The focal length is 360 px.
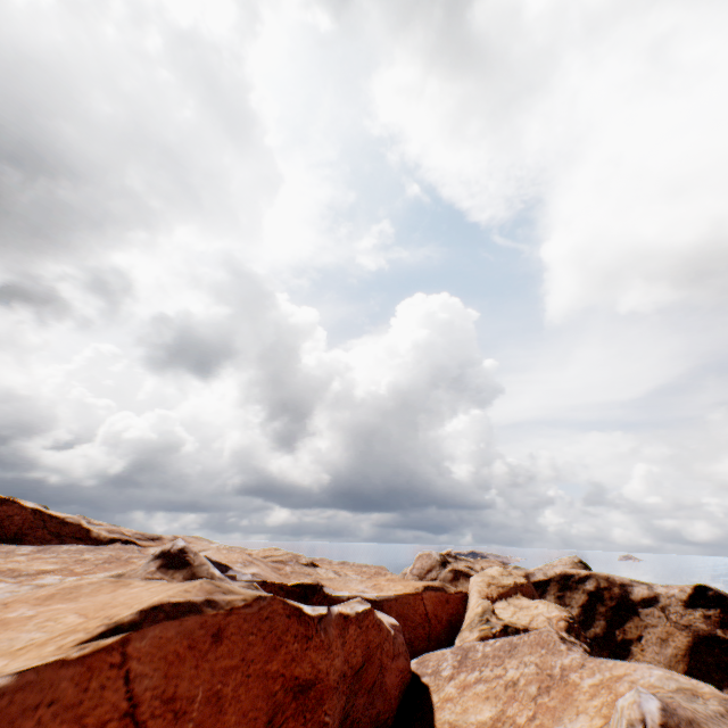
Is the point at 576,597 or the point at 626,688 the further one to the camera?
the point at 576,597

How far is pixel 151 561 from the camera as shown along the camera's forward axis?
24531mm

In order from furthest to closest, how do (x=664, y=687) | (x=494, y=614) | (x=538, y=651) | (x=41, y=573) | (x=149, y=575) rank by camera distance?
(x=494, y=614), (x=41, y=573), (x=149, y=575), (x=538, y=651), (x=664, y=687)

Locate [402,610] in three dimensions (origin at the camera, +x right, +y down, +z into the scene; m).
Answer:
(3.34, 21.59, 31.91)

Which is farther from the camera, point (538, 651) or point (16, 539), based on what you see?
point (16, 539)

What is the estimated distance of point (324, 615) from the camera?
1470 centimetres

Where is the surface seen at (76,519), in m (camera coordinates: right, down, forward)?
(-35.71, 19.30, 45.25)

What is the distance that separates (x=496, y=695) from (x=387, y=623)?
6.50 meters

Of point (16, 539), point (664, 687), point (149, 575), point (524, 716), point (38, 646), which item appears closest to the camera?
point (38, 646)

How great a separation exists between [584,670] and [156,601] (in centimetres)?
1988

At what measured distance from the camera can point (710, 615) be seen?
3381 cm

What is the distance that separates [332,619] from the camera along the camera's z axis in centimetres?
1521

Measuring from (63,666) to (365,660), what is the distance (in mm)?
14804

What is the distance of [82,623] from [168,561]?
60.0 feet

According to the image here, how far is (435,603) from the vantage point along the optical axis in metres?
33.9

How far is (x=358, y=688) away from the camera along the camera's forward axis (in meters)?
17.5

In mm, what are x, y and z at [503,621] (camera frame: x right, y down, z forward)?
(11586, 21422, 30266)

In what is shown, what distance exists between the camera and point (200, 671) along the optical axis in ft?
30.1

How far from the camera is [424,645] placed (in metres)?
32.2

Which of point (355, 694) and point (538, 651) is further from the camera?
point (538, 651)

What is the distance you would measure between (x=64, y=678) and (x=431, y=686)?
20.8 metres

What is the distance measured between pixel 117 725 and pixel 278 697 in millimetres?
5701

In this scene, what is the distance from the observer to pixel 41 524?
41969 mm
